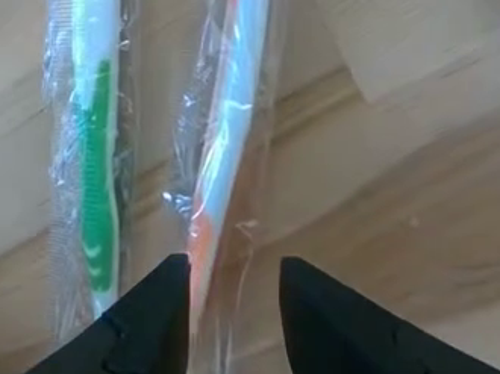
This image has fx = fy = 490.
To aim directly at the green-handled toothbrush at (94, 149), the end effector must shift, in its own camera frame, up.
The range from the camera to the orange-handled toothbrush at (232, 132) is 5in.
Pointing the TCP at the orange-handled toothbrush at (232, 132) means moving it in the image up.
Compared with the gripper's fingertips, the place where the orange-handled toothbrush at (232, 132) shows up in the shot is higher.
